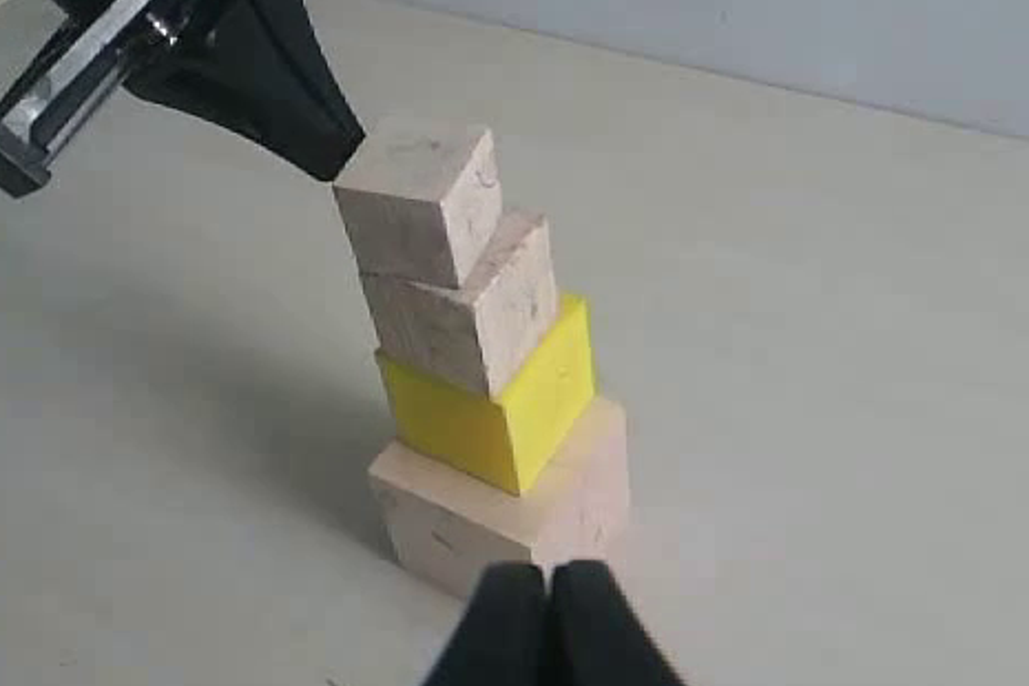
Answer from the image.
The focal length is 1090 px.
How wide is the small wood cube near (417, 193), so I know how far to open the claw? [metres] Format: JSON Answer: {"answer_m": 0.054}
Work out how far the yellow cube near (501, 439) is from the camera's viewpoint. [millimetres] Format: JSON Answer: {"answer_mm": 411}
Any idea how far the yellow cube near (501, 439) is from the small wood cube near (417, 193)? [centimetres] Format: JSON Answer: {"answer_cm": 11.3}
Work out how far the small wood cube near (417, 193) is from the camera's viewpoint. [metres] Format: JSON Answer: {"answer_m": 0.338}
